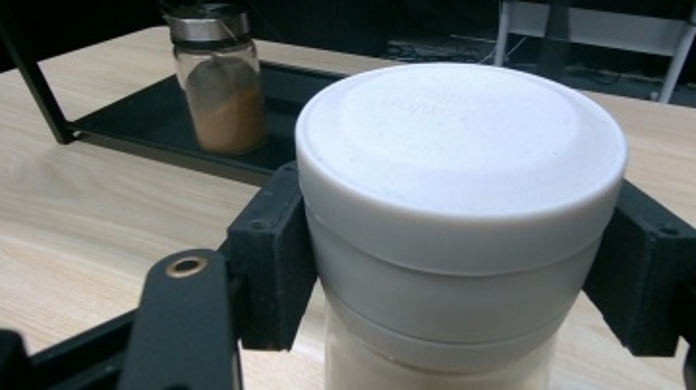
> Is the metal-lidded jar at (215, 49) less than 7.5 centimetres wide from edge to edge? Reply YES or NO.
YES.
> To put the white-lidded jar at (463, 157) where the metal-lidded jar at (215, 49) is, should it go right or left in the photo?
left
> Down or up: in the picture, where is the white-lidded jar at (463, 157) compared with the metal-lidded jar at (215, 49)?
down
